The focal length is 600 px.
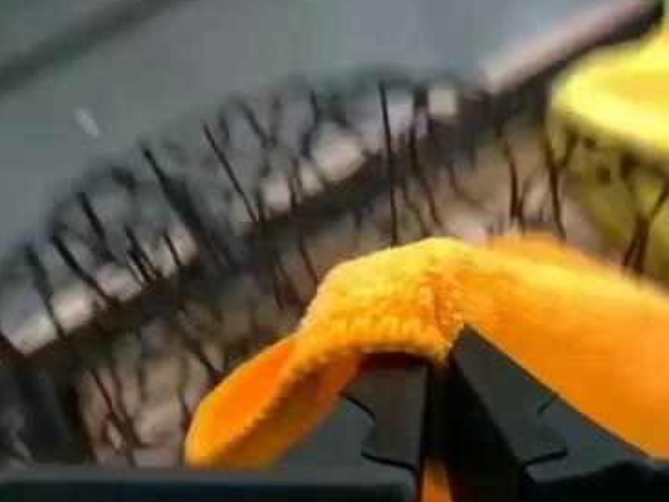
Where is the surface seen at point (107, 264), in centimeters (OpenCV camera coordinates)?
(-11.5, 0.7, 31.2)

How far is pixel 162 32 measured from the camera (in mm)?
1644

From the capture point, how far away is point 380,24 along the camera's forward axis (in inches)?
59.12

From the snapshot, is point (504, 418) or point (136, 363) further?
point (136, 363)

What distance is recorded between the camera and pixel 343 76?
1460mm

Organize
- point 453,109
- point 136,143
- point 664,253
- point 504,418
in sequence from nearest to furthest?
1. point 504,418
2. point 664,253
3. point 453,109
4. point 136,143

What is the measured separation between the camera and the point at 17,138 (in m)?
1.602

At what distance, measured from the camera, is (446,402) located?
0.087 meters

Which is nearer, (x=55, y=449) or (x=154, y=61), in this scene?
(x=55, y=449)

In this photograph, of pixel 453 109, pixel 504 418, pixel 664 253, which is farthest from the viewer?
pixel 453 109

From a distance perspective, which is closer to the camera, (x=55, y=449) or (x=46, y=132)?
(x=55, y=449)

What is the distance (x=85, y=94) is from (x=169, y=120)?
10.87 inches

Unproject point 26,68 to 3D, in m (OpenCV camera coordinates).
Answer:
(-0.845, -0.504, 1.694)

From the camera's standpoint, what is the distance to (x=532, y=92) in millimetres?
349

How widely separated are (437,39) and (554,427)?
150.5cm

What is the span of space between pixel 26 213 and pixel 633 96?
1502 millimetres

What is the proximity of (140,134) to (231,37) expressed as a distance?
35.2 cm

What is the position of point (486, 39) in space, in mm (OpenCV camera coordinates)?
(373, -518, 1422)

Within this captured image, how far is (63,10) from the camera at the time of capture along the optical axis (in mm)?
1754

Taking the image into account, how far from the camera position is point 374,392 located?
0.075m

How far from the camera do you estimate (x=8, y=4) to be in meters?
1.806

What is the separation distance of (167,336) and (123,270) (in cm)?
4.1

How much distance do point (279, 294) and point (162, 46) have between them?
58.58 inches
